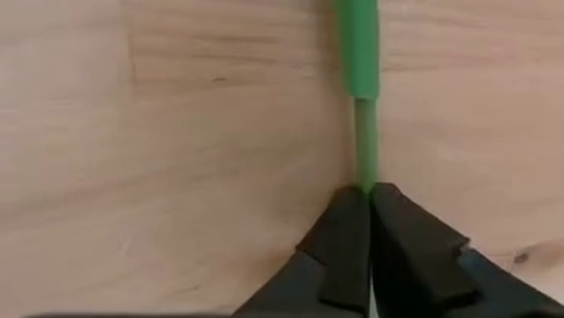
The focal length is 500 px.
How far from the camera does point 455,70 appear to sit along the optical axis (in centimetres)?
10.7

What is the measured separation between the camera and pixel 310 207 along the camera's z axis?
0.110 meters

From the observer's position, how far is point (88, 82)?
0.321 ft

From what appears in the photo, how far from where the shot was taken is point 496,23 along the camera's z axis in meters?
0.106

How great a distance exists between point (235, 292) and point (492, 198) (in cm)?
6.3

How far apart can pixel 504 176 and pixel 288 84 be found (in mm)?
56

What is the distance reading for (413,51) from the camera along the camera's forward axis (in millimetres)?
105

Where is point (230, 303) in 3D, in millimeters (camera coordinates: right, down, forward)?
(-11, 31, 113)

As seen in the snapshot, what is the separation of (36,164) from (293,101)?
0.052 meters

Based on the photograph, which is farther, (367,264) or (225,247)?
(225,247)

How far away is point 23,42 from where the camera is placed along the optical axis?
9.5cm

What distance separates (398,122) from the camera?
0.108 m

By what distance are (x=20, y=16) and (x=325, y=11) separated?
0.058 meters

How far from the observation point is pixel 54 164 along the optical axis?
10.0 centimetres

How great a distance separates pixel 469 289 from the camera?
6.1 cm

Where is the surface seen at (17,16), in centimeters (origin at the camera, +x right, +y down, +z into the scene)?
(-4.9, -2.6, 9.3)

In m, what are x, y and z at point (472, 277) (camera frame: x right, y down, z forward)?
(0.024, 0.015, 0.063)

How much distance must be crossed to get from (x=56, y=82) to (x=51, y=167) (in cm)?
1.7

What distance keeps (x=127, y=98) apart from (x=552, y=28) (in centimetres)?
9.5

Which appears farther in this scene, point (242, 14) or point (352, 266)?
point (242, 14)

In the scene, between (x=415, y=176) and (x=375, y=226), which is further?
(x=415, y=176)
